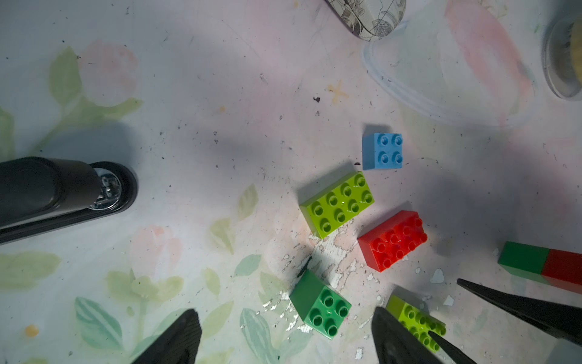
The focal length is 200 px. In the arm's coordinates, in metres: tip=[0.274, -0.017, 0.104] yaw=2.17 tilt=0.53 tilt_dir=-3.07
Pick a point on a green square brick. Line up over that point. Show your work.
Green square brick: at (322, 307)
Going straight down, the gripper lands at: (255, 251)
Offset right in the picture ~ 0.047 m
Offset up in the picture ~ -0.036 m
Picture right, in the arm's axes = (cos(yaw), sin(yaw)) = (cos(2.17), sin(2.17)) = (-0.564, 0.826)
Picture up, in the arm's axes = (-sin(yaw), cos(yaw)) = (-0.826, -0.564)
Move = offset right * picture right + offset up * picture up = 0.047 * (-0.564, 0.826) + (-0.036) * (-0.826, -0.564) = (0.003, 0.059) m
Goal = tip + move = (0.274, -0.017) + (0.003, 0.059) = (0.277, 0.042) m
Distance to move = sqrt(0.003**2 + 0.059**2) = 0.059 m
Lined up already (within 0.02 m)? 0.059 >= 0.02, so no
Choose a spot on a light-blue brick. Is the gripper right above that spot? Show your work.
Light-blue brick: at (380, 146)
Going straight down, the gripper lands at: (255, 251)
Offset right in the picture ~ 0.117 m
Offset up in the picture ~ 0.091 m
Picture right, in the arm's axes = (cos(yaw), sin(yaw)) = (cos(2.17), sin(2.17)) = (-0.564, 0.826)
Picture up, in the arm's axes = (-sin(yaw), cos(yaw)) = (-0.826, -0.564)
Move = offset right * picture right + offset up * picture up = 0.117 * (-0.564, 0.826) + 0.091 * (-0.826, -0.564) = (-0.141, 0.045) m
Goal = tip + move = (0.274, -0.017) + (-0.141, 0.045) = (0.133, 0.028) m
Distance to move = sqrt((-0.141)**2 + 0.045**2) = 0.148 m
Lined up (within 0.02 m)? 0.148 >= 0.02, so no
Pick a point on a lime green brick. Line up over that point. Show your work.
Lime green brick: at (328, 210)
Going straight down, the gripper lands at: (255, 251)
Offset right in the picture ~ 0.063 m
Offset up in the picture ~ 0.035 m
Picture right, in the arm's axes = (cos(yaw), sin(yaw)) = (cos(2.17), sin(2.17)) = (-0.564, 0.826)
Picture up, in the arm's axes = (-sin(yaw), cos(yaw)) = (-0.826, -0.564)
Move = offset right * picture right + offset up * picture up = 0.063 * (-0.564, 0.826) + 0.035 * (-0.826, -0.564) = (-0.064, 0.032) m
Goal = tip + move = (0.274, -0.017) + (-0.064, 0.032) = (0.210, 0.015) m
Distance to move = sqrt((-0.064)**2 + 0.032**2) = 0.072 m
Lined up already (within 0.02 m)? 0.072 >= 0.02, so no
